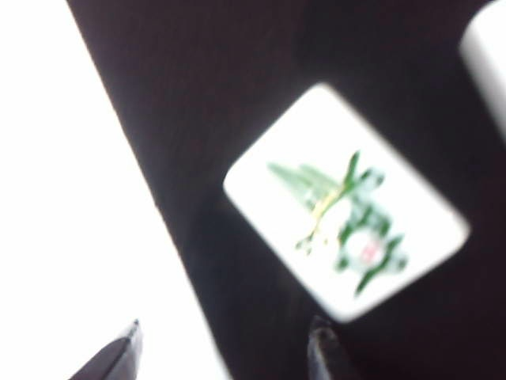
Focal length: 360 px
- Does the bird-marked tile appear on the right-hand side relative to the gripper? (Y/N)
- Y
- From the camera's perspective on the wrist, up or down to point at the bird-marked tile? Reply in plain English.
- Aiming the end effector at the bird-marked tile requires, in the camera image, a move up.
